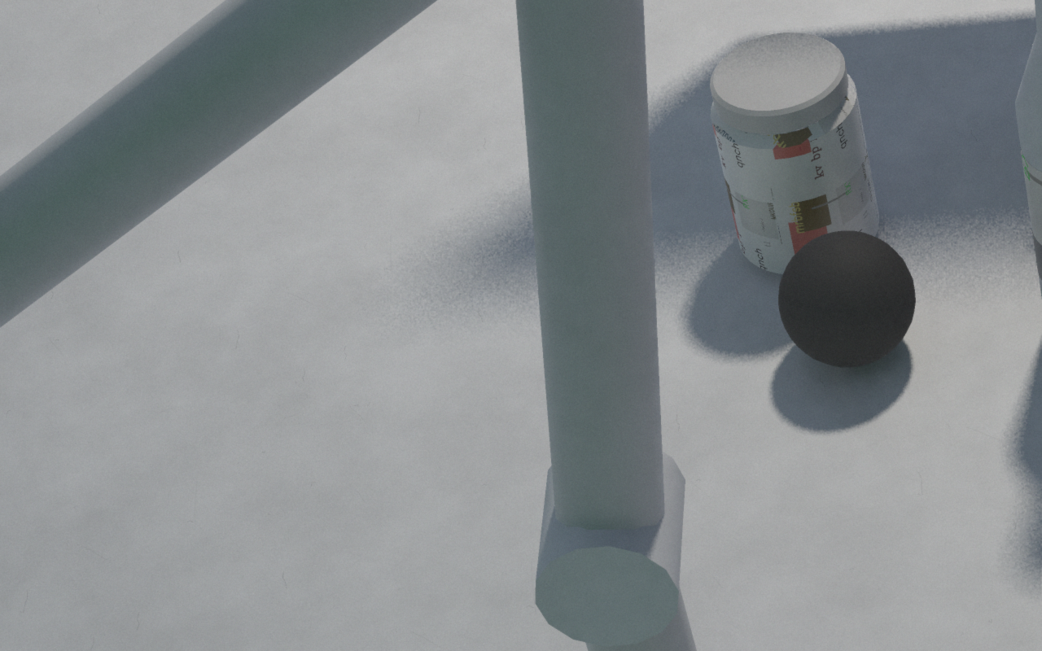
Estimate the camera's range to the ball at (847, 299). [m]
Its depth is about 1.38 metres.
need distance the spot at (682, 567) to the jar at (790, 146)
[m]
It comes to 0.22 metres.
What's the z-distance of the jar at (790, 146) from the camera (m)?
Looks like 1.42 metres.
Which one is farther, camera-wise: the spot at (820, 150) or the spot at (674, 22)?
the spot at (674, 22)
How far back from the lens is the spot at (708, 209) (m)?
About 1.54 metres from the camera.
